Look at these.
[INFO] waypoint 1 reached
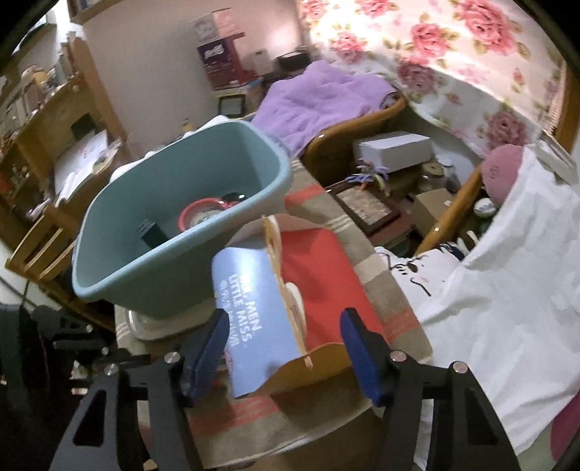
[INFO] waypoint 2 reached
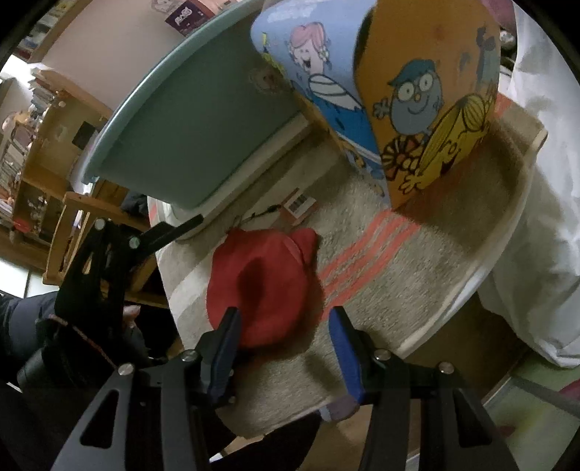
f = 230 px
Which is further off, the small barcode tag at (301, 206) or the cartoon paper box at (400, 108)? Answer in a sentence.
That's the small barcode tag.
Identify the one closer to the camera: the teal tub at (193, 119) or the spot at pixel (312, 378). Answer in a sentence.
The spot at pixel (312, 378) sits closer.
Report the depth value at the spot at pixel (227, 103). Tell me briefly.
Somewhere near 18.4 centimeters.
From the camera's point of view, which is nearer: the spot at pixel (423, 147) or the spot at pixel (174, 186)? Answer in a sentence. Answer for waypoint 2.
The closer one is the spot at pixel (423, 147).
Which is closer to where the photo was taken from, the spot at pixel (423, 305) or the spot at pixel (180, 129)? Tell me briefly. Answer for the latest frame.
Closer: the spot at pixel (423, 305)
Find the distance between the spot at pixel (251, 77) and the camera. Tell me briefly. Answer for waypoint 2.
17.7 centimeters from the camera.
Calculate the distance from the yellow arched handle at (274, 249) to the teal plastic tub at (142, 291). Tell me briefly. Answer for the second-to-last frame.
Somewhere around 18.9 centimeters.
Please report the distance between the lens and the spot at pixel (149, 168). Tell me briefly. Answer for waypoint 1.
About 34.6 centimeters from the camera.
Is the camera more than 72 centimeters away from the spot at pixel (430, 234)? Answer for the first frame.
No.
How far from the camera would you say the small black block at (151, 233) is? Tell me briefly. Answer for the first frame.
Looks like 34.3 centimeters.
